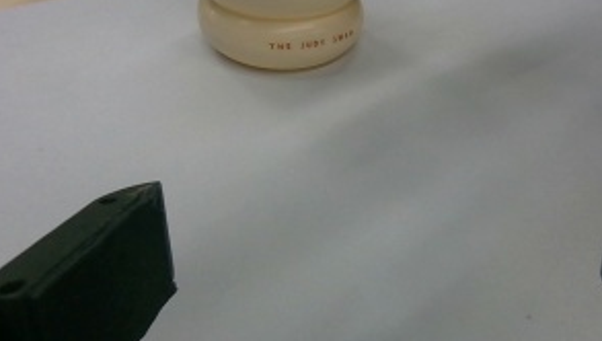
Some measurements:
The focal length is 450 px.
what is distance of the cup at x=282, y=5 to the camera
239 mm
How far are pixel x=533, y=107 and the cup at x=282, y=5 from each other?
157 mm
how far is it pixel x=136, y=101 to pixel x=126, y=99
6 mm
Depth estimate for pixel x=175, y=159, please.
221 mm
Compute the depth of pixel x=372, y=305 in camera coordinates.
166 mm
